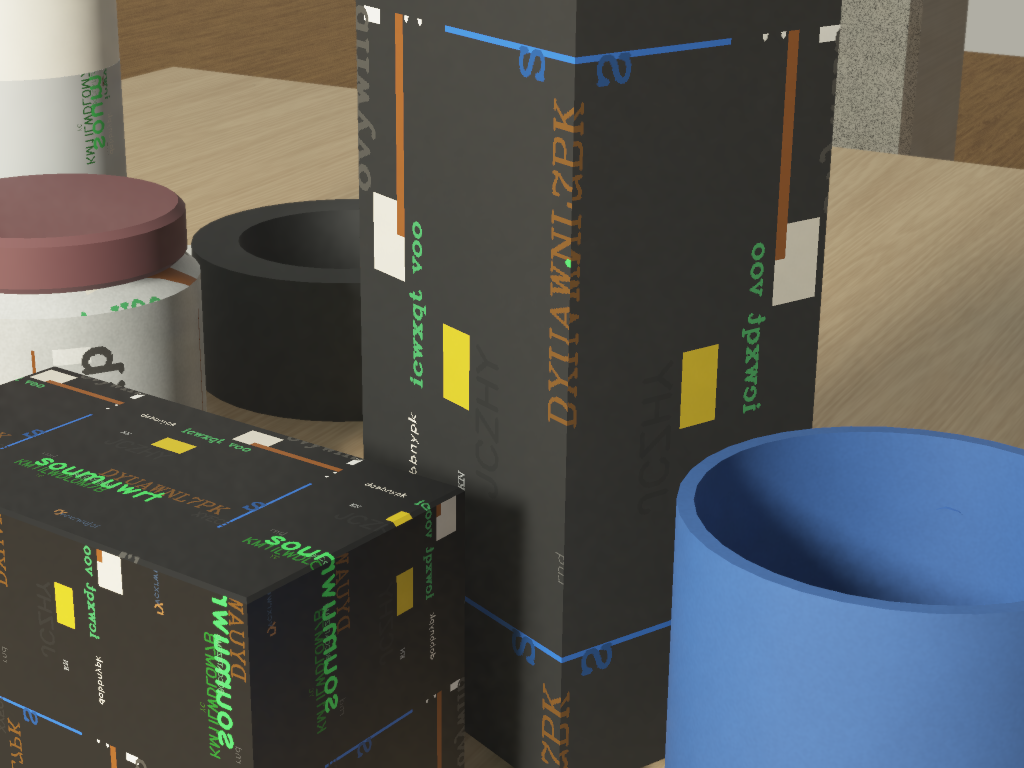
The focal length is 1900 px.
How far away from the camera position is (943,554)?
37.2cm

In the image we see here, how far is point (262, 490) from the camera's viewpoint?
1.244ft

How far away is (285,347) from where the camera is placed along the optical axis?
624mm

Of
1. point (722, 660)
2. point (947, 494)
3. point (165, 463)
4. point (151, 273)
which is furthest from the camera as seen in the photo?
point (151, 273)

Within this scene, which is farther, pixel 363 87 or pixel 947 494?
pixel 363 87

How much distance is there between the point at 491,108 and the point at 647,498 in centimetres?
8.9

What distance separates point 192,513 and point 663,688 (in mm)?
119

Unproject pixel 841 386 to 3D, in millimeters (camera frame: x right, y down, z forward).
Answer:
(116, 1, 668)

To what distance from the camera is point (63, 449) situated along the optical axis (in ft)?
1.307

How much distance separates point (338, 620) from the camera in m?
0.357

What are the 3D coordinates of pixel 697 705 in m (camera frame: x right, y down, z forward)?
(0.032, 0.055, 0.327)

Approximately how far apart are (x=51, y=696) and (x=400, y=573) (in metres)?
0.074

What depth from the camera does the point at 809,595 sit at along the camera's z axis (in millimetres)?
301

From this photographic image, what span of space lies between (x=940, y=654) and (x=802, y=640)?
22 millimetres

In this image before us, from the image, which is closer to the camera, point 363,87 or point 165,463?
point 165,463

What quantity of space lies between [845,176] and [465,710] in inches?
22.76

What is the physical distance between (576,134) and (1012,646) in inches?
5.10

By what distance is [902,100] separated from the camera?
2.350 meters

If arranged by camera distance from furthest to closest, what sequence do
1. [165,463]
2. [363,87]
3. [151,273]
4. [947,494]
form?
[151,273] > [363,87] > [165,463] > [947,494]

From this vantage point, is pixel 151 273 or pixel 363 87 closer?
pixel 363 87

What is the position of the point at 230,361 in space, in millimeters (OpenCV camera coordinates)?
(-95, -8, 638)

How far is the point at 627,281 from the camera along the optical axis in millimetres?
384

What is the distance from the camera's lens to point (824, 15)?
0.395 meters
